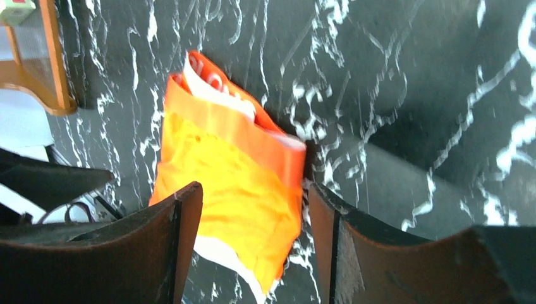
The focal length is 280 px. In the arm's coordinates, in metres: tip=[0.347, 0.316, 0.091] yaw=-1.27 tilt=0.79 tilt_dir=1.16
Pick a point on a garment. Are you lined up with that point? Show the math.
Garment: pixel (227, 150)
Going straight down, the gripper lands at: (308, 153)
Gap right in the picture ~ -0.087 m
Gap up in the picture ~ -0.020 m
Picture right, in the arm's axes = (cos(yaw), sin(yaw)) = (cos(-1.27), sin(-1.27)) = (0.296, -0.955)
Picture up, in the arm's axes = (-sin(yaw), cos(yaw)) = (0.955, 0.296)
Move = gap right * picture right + gap up * picture up = -0.087 * (0.296, -0.955) + (-0.020) * (0.955, 0.296) = (-0.045, 0.077) m
Target = tip + move = (0.347, 0.316) + (-0.045, 0.077) = (0.302, 0.393) m
Length of the move = sqrt((-0.045)**2 + 0.077**2) = 0.089 m
Lined up (within 0.02 m)? 0.089 >= 0.02, so no
